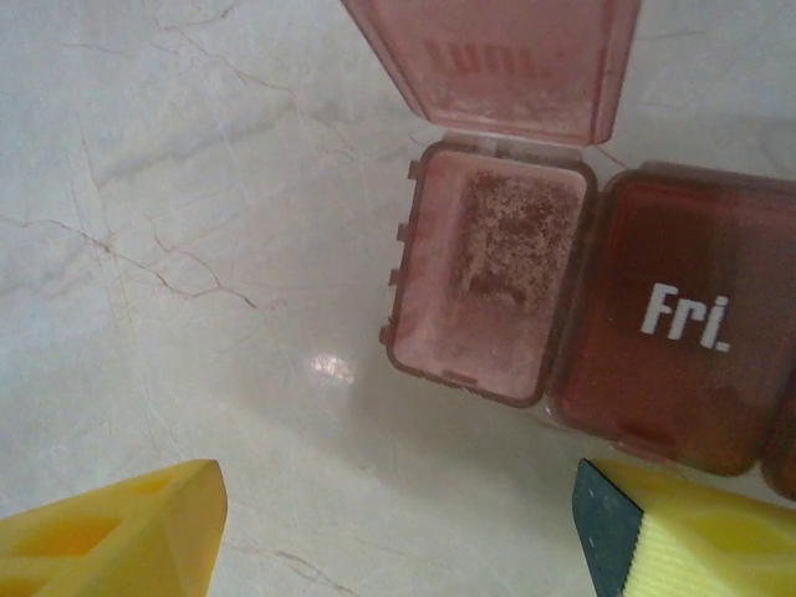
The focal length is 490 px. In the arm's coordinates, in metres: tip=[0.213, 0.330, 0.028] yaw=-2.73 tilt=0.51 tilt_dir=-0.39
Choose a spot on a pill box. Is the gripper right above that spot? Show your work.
Pill box: pixel (672, 417)
Spot straight below the gripper: (425, 452)
Error right in the image ~ 0.047 m
Error up in the image ~ 0.015 m
Image right, in the arm's axes = (cos(yaw), sin(yaw)) = (cos(-2.73), sin(-2.73)) = (-0.916, -0.400)
Image up, in the arm's axes = (-sin(yaw), cos(yaw)) = (0.400, -0.916)
Move = error right * image right + error up * image up = 0.047 * (-0.916, -0.400) + 0.015 * (0.400, -0.916) = (-0.037, -0.033) m
New position = tip + move = (0.213, 0.330) + (-0.037, -0.033) = (0.176, 0.297) m
Distance to move = sqrt((-0.037)**2 + (-0.033)**2) = 0.050 m
Lined up (within 0.02 m)? 0.050 >= 0.02, so no
